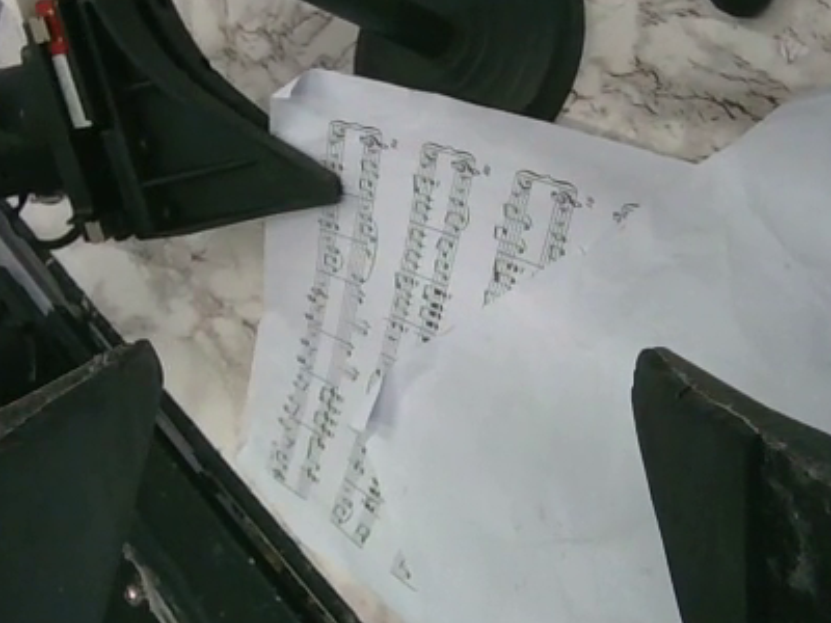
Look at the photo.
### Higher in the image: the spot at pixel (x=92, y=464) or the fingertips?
The fingertips are higher in the image.

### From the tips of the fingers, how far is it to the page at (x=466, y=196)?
Close to 17.9 centimeters.

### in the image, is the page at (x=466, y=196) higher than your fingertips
Yes.

